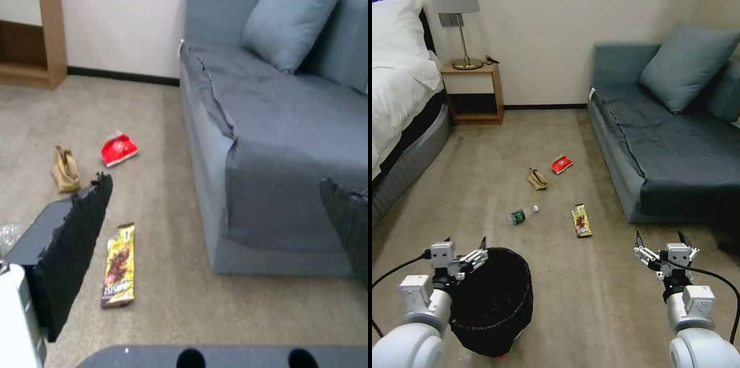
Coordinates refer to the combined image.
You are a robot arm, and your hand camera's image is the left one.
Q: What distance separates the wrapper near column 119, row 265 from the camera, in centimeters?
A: 65.7 centimeters or so.
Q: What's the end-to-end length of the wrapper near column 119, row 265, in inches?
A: That's around 7.9 inches.
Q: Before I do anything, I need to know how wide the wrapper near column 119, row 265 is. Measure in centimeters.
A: 7.9 centimeters or so.
